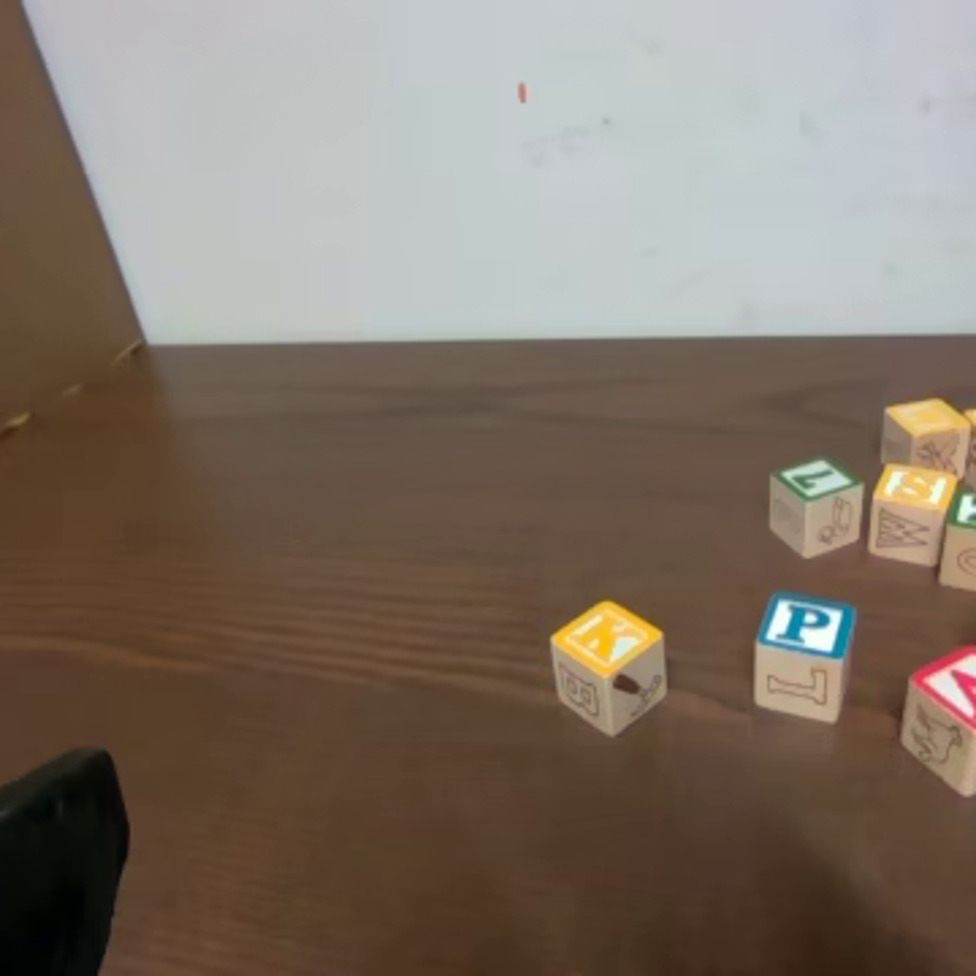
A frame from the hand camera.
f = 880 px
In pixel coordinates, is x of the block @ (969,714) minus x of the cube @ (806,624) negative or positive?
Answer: positive
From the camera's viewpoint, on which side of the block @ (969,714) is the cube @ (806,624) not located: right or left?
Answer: right
